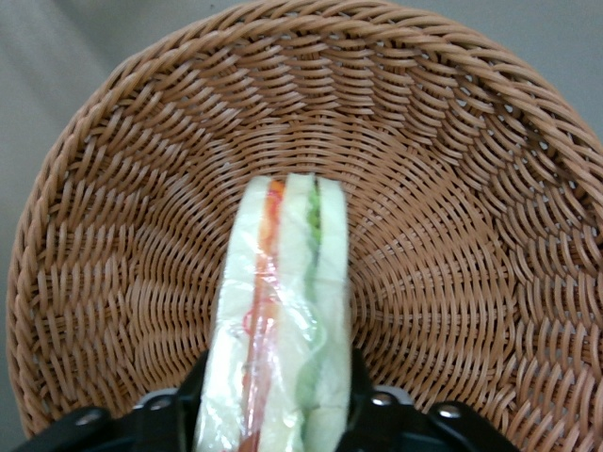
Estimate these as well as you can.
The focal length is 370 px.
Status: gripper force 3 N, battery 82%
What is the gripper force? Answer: 3 N
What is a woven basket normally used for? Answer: It is used for holding or carrying things.
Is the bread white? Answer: Yes, the bread is white.
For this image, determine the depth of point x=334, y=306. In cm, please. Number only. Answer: 14.2
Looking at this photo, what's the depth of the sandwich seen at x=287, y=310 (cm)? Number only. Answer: 13.5
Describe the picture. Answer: A black gripper holds a wrapped white-bread sandwich with red and green fillings over a round brown woven basket.
